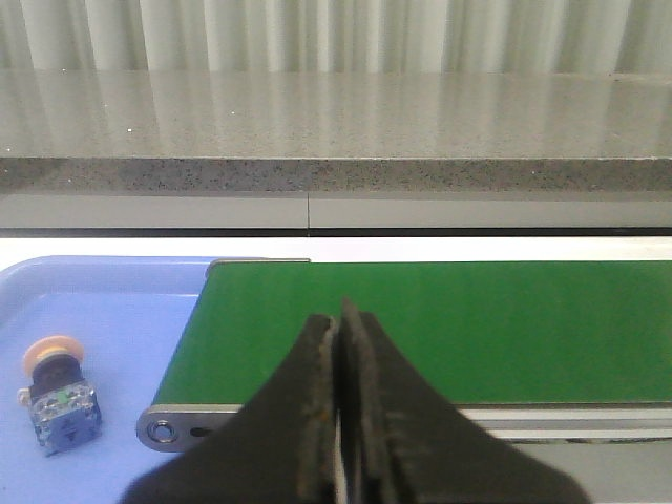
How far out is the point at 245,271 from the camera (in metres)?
0.391

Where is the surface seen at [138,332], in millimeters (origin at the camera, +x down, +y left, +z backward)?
(86, 165, -430)

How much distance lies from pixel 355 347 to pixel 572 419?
21.7 centimetres

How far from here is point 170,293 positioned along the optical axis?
479mm

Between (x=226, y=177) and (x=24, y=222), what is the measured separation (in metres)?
0.242

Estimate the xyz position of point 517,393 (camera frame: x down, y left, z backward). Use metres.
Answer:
(0.087, -0.095, -0.274)

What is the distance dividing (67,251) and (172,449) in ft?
1.217

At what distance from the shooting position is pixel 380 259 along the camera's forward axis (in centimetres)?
54.9

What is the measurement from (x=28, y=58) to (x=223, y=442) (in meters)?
1.195

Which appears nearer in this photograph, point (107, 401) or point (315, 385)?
point (315, 385)

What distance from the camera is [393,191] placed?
57.7 centimetres

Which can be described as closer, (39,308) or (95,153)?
(39,308)

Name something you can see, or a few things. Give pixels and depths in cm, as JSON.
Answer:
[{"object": "blue tray", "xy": [126, 315], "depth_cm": 45.1}]

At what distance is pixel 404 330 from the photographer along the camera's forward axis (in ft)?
1.065

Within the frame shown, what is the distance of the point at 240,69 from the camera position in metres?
1.016

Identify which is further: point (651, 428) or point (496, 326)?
point (496, 326)

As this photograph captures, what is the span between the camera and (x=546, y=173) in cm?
56.4

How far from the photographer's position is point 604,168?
0.560 m
